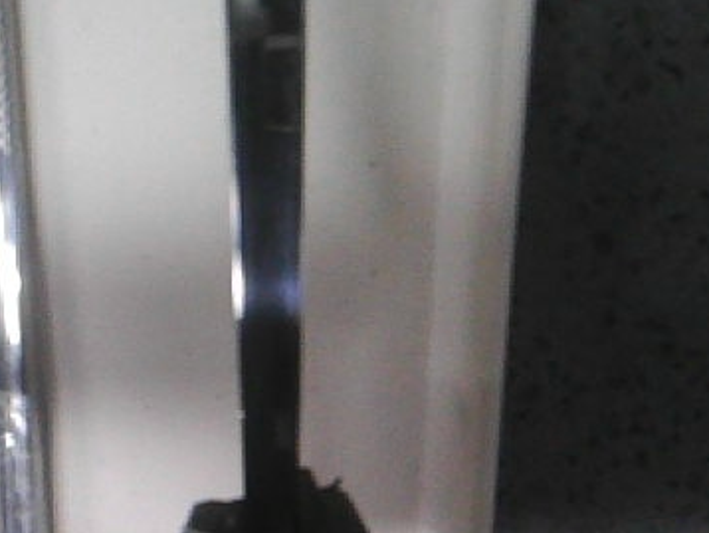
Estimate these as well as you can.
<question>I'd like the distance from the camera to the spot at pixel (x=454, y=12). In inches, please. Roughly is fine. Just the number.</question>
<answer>5</answer>
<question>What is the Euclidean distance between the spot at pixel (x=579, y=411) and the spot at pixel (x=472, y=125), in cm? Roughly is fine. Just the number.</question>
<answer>5</answer>
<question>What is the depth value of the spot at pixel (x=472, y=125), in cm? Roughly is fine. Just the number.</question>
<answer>13</answer>
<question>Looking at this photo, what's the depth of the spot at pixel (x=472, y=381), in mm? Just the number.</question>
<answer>143</answer>
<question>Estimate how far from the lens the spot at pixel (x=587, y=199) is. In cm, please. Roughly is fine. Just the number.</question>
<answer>14</answer>
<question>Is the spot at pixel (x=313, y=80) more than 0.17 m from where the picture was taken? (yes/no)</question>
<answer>no</answer>
